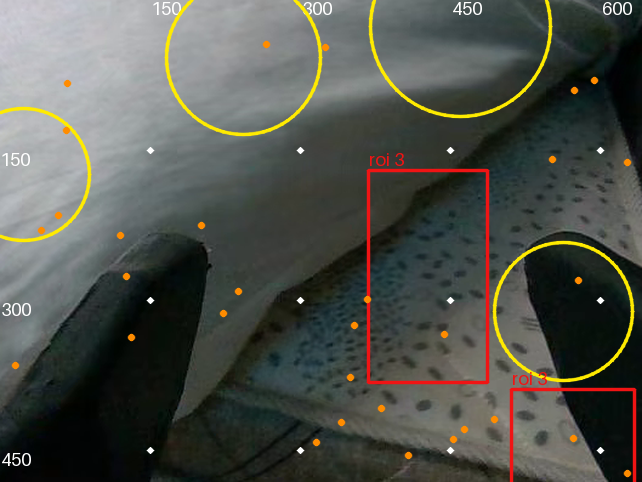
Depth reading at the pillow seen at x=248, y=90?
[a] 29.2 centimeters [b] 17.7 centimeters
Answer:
[b] 17.7 centimeters
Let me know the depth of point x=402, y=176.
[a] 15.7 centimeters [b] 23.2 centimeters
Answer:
[b] 23.2 centimeters
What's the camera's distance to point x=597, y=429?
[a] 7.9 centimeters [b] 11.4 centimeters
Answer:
[a] 7.9 centimeters
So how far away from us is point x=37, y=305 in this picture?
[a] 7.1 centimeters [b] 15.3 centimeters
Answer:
[b] 15.3 centimeters
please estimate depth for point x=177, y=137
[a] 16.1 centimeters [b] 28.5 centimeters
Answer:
[a] 16.1 centimeters
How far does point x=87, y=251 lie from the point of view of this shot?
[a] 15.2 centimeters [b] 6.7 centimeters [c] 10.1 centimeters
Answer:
[a] 15.2 centimeters
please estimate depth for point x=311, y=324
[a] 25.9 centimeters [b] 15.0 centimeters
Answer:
[a] 25.9 centimeters
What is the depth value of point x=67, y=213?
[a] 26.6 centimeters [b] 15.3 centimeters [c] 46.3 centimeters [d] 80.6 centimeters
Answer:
[b] 15.3 centimeters
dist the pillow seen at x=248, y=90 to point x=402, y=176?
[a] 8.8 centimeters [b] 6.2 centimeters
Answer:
[a] 8.8 centimeters
